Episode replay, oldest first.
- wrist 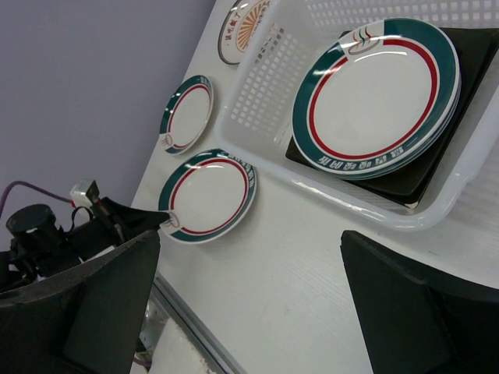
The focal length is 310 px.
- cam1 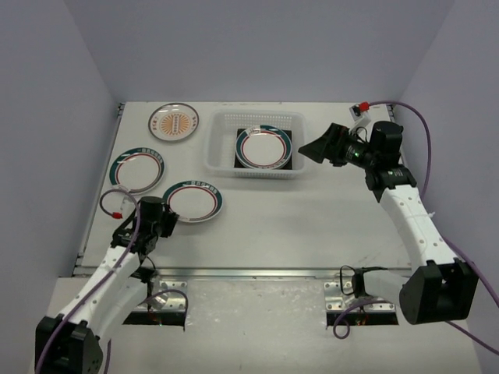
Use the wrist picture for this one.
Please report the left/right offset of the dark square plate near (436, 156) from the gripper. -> Right by 7.6 inches
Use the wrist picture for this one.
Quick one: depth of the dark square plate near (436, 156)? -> 12.4 inches
